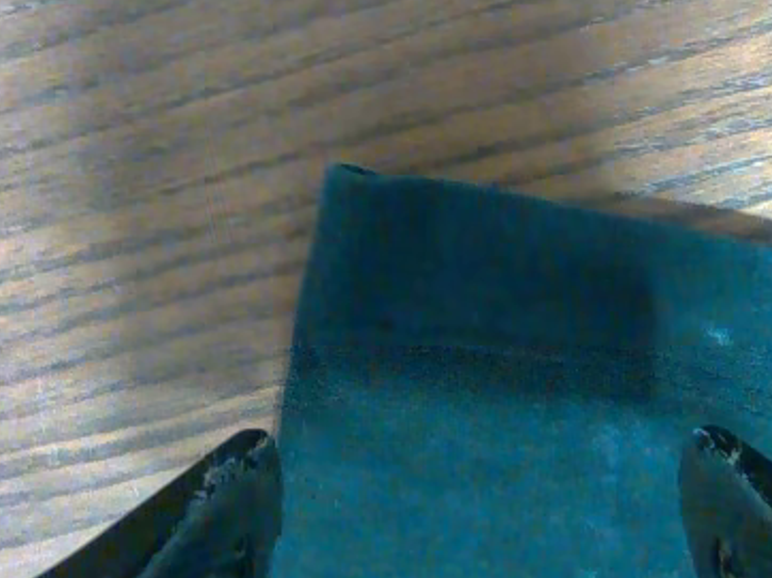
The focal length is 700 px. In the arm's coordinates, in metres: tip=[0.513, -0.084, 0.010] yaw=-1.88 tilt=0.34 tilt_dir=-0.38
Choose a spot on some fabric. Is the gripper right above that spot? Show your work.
Fabric: at (532, 333)
Going straight down, the gripper lands at: (475, 421)
Gap right in the picture ≈ 0.009 m
Gap up in the picture ≈ 0.014 m
Picture right, in the arm's axes = (cos(yaw), sin(yaw)) = (cos(-1.88), sin(-1.88)) = (-0.304, -0.953)
Picture up, in the arm's axes = (-sin(yaw), cos(yaw)) = (0.953, -0.304)
Move = gap right × picture right + gap up × picture up = 0.009 × (-0.304, -0.953) + 0.014 × (0.953, -0.304) = (0.011, -0.013) m
Target = tip + move = (0.513, -0.084) + (0.011, -0.013) = (0.524, -0.097) m
Distance to move = √(0.011² + (-0.013)²) = 0.017 m
Lined up (within 0.02 m)? 0.017 < 0.02, so yes
